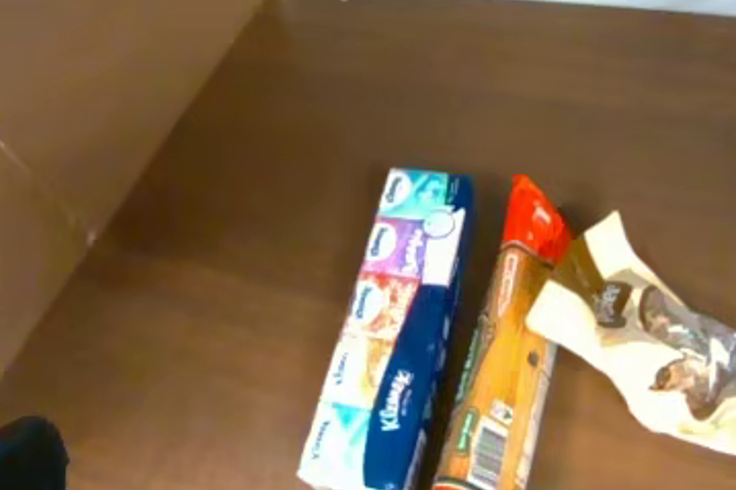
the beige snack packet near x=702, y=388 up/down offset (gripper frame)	9.3 in down
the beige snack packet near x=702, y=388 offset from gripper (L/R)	7.4 in right
